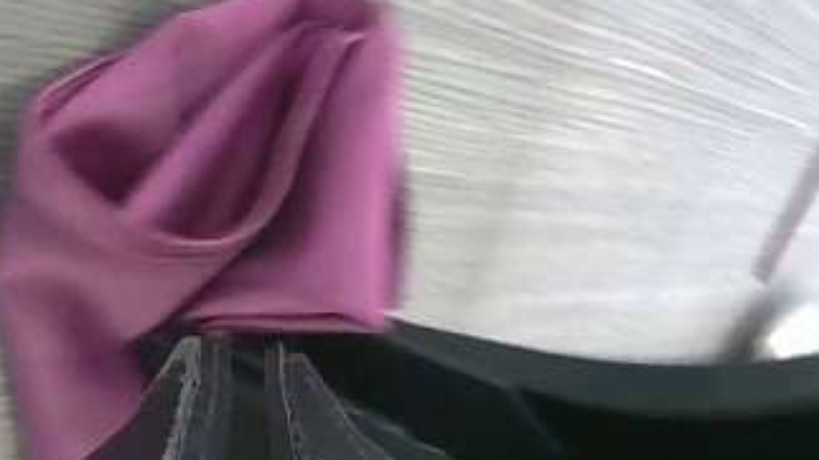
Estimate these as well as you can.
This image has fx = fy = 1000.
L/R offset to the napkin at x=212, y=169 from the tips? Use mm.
left by 6mm
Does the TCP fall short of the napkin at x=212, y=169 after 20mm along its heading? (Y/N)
Y
